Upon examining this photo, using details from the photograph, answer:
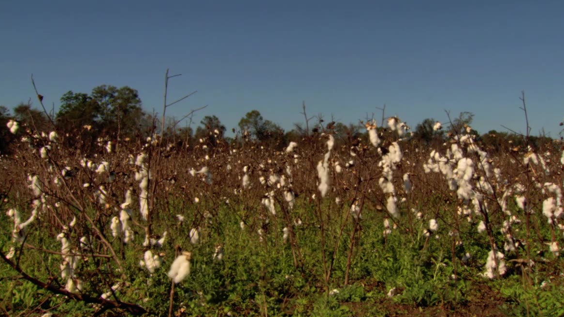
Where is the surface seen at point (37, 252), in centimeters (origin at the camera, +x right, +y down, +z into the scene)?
(-246, 94, 430)

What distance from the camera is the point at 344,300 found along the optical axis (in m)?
3.31

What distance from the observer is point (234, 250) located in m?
4.38

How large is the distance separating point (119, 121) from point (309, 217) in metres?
2.90

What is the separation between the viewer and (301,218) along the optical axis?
17.6 feet

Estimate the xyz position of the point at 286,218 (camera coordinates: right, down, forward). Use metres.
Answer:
(0.04, 0.57, 4.02)

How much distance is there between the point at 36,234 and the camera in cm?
523

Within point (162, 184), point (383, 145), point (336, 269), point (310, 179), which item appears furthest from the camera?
point (310, 179)

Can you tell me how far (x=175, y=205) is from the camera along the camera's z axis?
6.73 metres

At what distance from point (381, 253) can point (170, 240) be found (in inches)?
82.6

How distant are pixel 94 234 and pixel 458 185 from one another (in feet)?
11.1

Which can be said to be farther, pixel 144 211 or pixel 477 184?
pixel 477 184

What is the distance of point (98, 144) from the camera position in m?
6.22

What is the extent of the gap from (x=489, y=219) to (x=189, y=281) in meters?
3.36

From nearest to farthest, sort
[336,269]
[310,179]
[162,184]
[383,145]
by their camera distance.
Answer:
[383,145] < [336,269] < [162,184] < [310,179]

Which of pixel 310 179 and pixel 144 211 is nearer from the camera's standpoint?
pixel 144 211

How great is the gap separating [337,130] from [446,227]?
5.92 feet

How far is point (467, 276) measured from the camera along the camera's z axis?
3.69 m

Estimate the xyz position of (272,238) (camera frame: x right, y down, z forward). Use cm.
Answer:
(-10, 93, 484)

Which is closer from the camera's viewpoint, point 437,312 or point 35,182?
point 437,312

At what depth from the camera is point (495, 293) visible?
11.1 feet

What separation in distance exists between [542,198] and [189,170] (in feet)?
15.0

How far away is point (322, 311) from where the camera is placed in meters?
2.96
